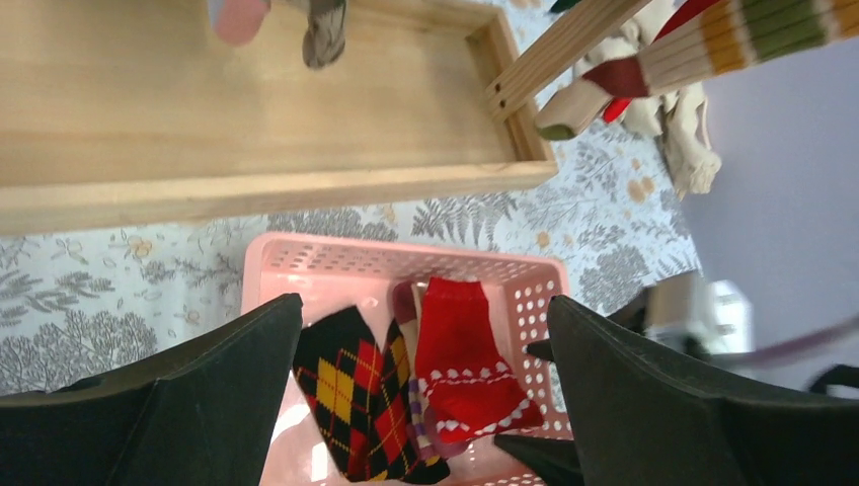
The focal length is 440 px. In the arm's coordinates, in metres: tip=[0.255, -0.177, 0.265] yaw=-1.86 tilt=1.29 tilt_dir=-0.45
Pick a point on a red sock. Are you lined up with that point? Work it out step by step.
Red sock: pixel (481, 404)
Going straight down, the gripper lands at: (280, 368)
Error right in the picture ≈ 0.129 m
Error up in the picture ≈ -0.027 m
Picture right, in the arm's axes = (cos(yaw), sin(yaw)) = (cos(-1.86), sin(-1.86)) = (-0.285, -0.958)
Picture up, in the arm's axes = (-sin(yaw), cos(yaw)) = (0.958, -0.285)
Move = error right × picture right + error up × picture up = 0.129 × (-0.285, -0.958) + (-0.027) × (0.958, -0.285) = (-0.063, -0.116) m
Goal = tip + move = (0.255, -0.177) + (-0.063, -0.116) = (0.192, -0.293) m
Distance to move = √((-0.063)² + (-0.116)²) = 0.132 m
Lined up (within 0.02 m)? 0.132 ≥ 0.02, so no
